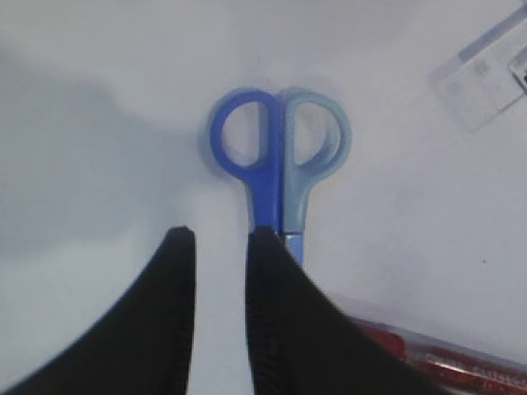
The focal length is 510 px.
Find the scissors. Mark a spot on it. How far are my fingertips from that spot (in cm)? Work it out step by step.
Where the fingertips would meet: pixel (222, 262), depth ~ 12.0 cm
Scissors: pixel (280, 183), depth ~ 19.7 cm
Forward = object depth - fingertip depth = 19.7 - 12.0 = 7.7 cm
Right of the fingertips ~ 2.4 cm
Down from the fingertips ~ -1.0 cm
Straight-line distance = sqrt(forward**2 + right**2 + down**2) = sqrt(7.7**2 + 2.4**2 + (-1.0)**2) = 8.1 cm
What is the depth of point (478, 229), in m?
0.212
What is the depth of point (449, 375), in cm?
20.1
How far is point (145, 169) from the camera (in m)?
0.198
